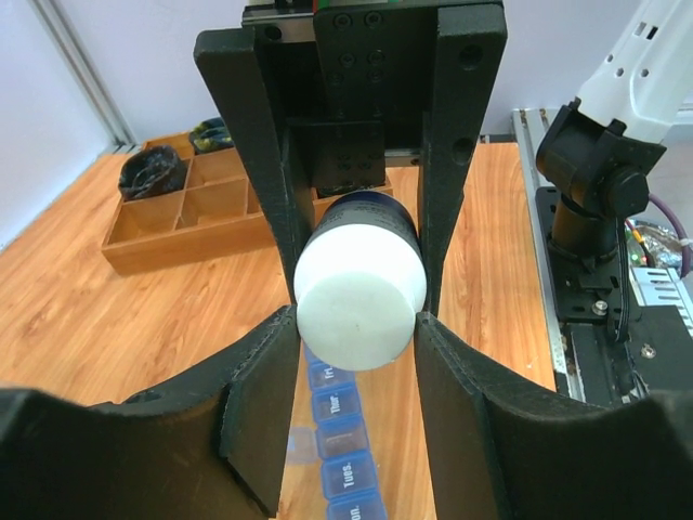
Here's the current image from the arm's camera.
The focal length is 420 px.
- From the camera's point of view, is the white cap at pixel x=357, y=303 or the surface at x=184, y=42 farther away?
- the surface at x=184, y=42
- Which is closer: the surface at x=308, y=294, the surface at x=289, y=122?
- the surface at x=308, y=294
- Could you estimate how far the surface at x=300, y=320 is from the camera? Write numbers in words.
- fourteen centimetres
- closer one? the surface at x=587, y=217 / the surface at x=4, y=285
- the surface at x=587, y=217
- how far away is the surface at x=300, y=320 from the white cap at pixel x=357, y=303
Write numbers in words.
- two centimetres
- Depth to the surface at x=269, y=324, please. Write numbers in words.
- twelve centimetres
